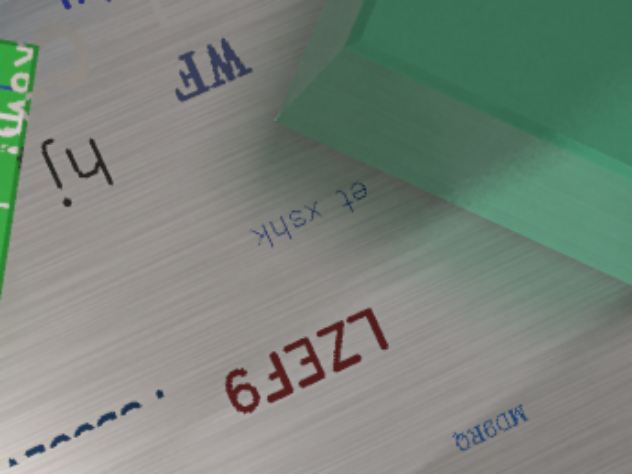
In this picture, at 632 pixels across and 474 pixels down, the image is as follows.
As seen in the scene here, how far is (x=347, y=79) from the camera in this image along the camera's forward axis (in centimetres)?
43.6

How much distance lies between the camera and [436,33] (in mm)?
418

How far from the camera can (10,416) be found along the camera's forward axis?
47.7 cm

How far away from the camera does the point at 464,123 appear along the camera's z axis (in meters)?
0.432

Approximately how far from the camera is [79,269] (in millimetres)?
483

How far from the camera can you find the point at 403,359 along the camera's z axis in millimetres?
493

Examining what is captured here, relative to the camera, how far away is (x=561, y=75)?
1.383ft

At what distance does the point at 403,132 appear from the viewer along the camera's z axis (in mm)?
457
